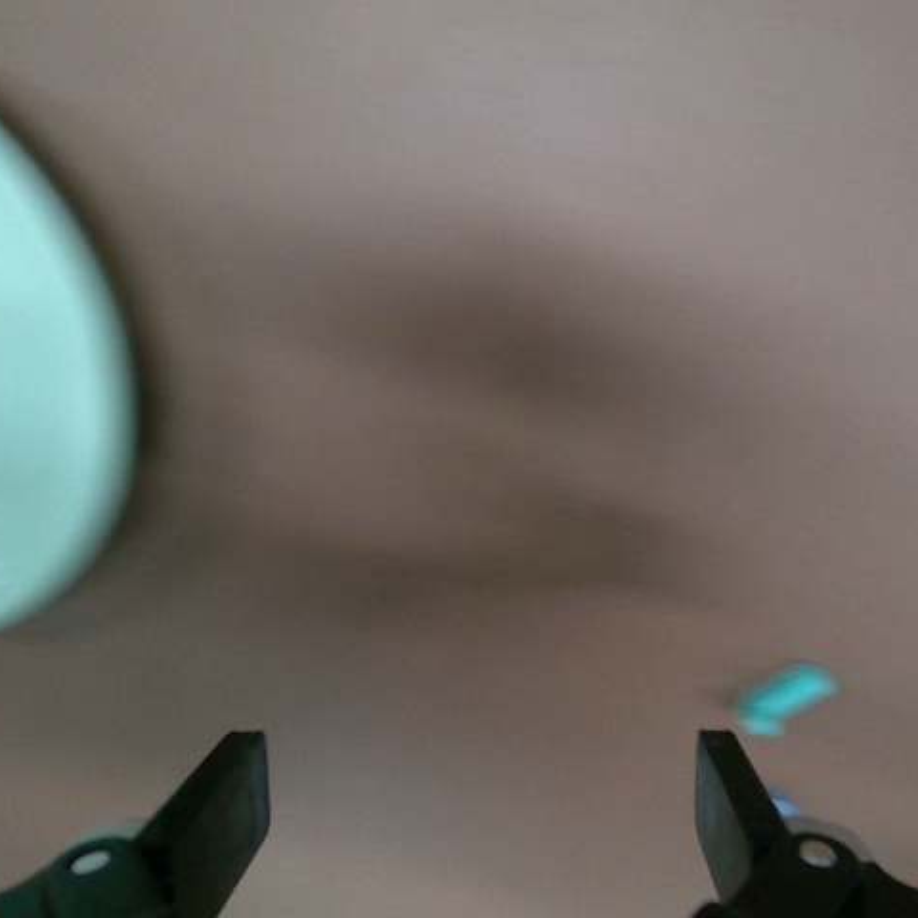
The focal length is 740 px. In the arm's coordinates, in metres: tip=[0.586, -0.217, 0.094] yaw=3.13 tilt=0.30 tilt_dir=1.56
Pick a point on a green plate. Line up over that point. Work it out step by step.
Green plate: pixel (23, 425)
Where the gripper would land: (498, 533)
Error right in the picture ≈ -0.153 m
Error up in the picture ≈ 0.045 m
Picture right, in the arm's axes = (cos(yaw), sin(yaw)) = (cos(3.13), sin(3.13)) = (-1.000, 0.012)
Picture up, in the arm's axes = (-sin(yaw), cos(yaw)) = (-0.012, -1.000)
Move = error right × picture right + error up × picture up = -0.153 × (-1.000, 0.012) + 0.045 × (-0.012, -1.000) = (0.152, -0.047) m
Goal = tip + move = (0.586, -0.217) + (0.152, -0.047) = (0.738, -0.264) m
Distance to move = √(0.152² + (-0.047)²) = 0.159 m
Lined up to begin with (within 0.02 m)? 0.159 ≥ 0.02, so no
